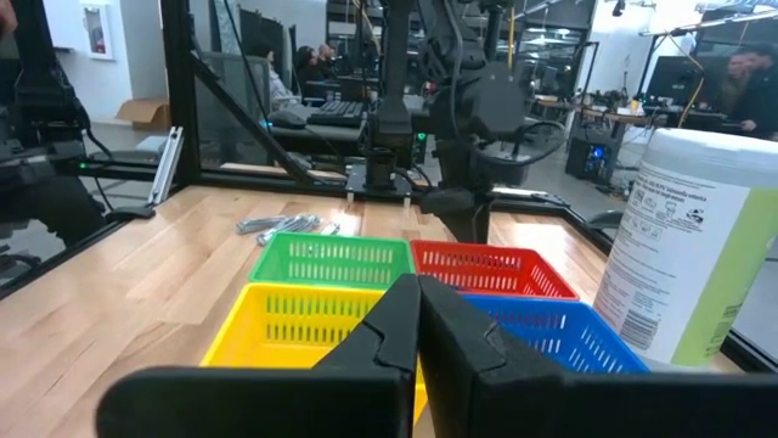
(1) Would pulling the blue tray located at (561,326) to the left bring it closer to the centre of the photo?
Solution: yes
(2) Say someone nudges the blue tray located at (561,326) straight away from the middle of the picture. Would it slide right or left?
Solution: right
